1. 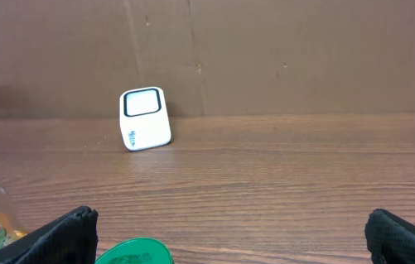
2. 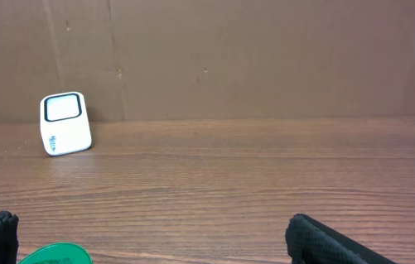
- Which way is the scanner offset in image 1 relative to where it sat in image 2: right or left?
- right
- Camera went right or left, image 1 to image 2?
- right
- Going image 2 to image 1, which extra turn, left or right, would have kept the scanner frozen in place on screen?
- right
